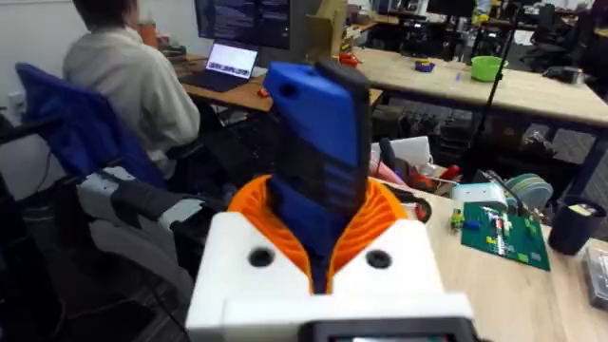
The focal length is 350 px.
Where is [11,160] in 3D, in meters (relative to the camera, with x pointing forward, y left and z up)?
(1.898, 1.622, 0.032)

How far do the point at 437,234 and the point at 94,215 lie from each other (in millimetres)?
618

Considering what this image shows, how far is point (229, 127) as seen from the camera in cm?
112.4

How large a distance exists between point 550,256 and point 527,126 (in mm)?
1709

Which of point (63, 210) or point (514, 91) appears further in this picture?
point (514, 91)

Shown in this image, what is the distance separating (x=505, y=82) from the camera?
85.46 inches

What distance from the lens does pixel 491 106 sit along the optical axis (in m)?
1.85

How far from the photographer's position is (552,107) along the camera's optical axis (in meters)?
1.80

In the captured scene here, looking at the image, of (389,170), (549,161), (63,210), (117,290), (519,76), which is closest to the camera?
(63,210)

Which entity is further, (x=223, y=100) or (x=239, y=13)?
(x=239, y=13)

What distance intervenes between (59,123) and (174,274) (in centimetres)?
85.0

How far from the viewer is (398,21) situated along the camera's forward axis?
3380mm

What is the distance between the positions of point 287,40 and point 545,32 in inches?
183.49

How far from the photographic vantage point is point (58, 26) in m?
1.87

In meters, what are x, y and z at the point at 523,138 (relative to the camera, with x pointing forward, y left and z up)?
(2.269, -1.411, 0.181)

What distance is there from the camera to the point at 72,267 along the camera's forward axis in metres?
1.61

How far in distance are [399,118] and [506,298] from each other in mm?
2109

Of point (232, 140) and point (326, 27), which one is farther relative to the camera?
point (326, 27)

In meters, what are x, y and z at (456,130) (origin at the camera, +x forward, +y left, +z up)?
(2.587, -1.104, 0.263)

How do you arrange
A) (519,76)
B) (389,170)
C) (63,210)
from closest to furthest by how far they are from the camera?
(63,210) → (389,170) → (519,76)

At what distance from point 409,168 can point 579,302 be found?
563 millimetres

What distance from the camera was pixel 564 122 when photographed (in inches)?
68.43

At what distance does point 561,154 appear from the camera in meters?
2.80
